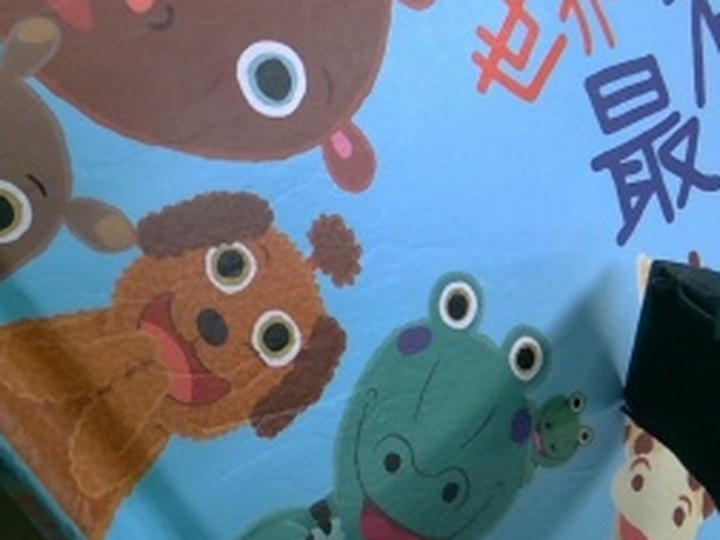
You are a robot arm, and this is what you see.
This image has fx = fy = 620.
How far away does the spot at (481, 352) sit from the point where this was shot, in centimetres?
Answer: 8.1 centimetres
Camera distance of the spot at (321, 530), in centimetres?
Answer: 6.9 centimetres
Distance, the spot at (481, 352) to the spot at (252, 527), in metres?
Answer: 0.035 metres
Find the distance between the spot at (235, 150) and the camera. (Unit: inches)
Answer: 2.5 inches
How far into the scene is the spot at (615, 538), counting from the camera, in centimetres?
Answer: 9.6 centimetres
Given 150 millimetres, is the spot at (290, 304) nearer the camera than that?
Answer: yes
